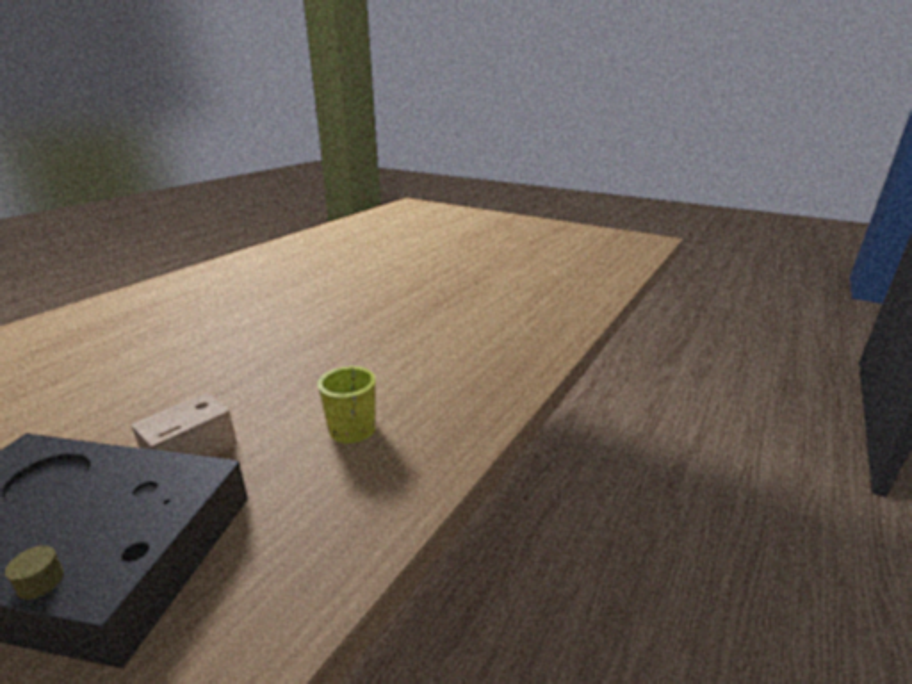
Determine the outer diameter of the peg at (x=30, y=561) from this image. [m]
About 0.02 m.
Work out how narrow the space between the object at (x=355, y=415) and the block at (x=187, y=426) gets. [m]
About 0.08 m.
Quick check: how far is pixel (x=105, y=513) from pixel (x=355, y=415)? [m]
About 0.19 m.
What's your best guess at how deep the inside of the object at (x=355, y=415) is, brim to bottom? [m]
About 0.05 m.
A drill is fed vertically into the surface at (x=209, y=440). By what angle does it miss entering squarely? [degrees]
About 90°.
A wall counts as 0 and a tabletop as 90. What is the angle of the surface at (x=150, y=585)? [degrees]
About 1°.
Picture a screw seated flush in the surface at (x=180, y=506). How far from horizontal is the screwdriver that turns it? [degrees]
About 90°.
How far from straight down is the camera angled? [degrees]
About 62°.
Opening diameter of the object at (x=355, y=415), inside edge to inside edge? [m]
About 0.04 m.
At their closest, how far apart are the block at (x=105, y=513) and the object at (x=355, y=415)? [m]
About 0.09 m.
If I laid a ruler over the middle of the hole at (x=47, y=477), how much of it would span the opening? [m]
About 0.05 m.
